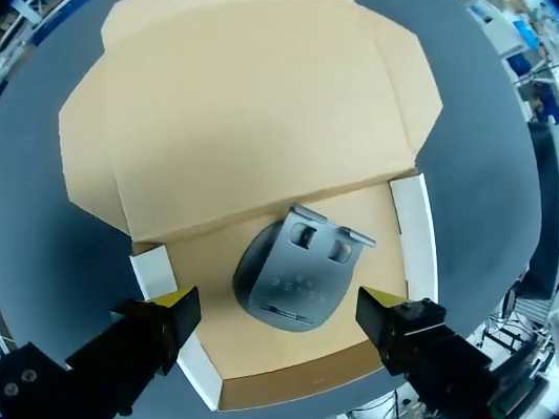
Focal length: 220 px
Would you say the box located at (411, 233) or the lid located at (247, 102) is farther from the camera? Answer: That would be the box.
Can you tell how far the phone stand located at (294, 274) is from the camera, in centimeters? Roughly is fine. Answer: I'd estimate 14 cm.
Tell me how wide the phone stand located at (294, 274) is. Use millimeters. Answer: 79 mm, roughly.
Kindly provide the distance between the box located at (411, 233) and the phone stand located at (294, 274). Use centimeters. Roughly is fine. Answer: Straight line: 11 cm.
